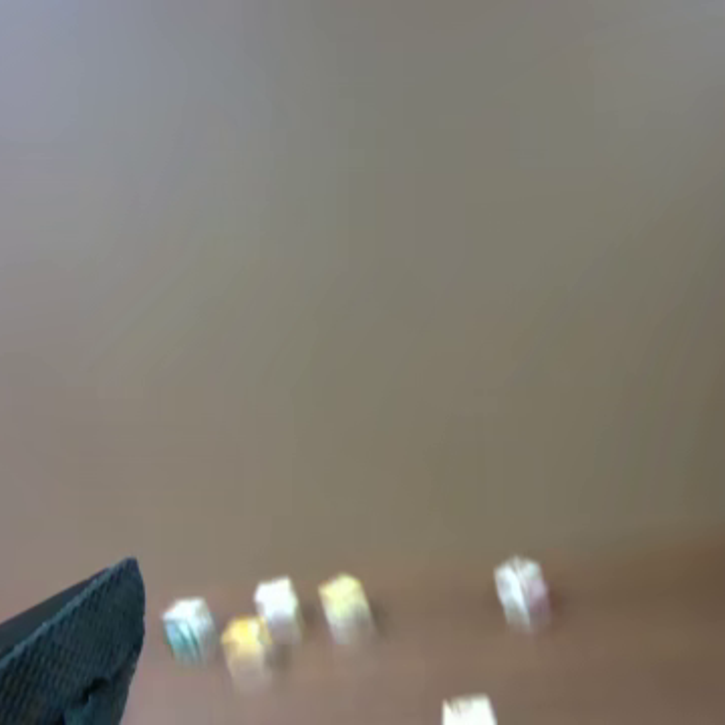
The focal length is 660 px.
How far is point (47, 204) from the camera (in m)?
0.640
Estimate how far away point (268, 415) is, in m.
0.662
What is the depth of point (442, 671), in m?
0.485
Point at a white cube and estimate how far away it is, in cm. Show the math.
Position in the image: (190, 623)
Endpoints: (189, 599), (189, 663)
Span in pixels = 663 − 599 = 64 px
Physical span ≈ 5.4 cm
Distance = focal length × physical span / span in pixels = 660 × 5.4 / 64 = 55.7 cm
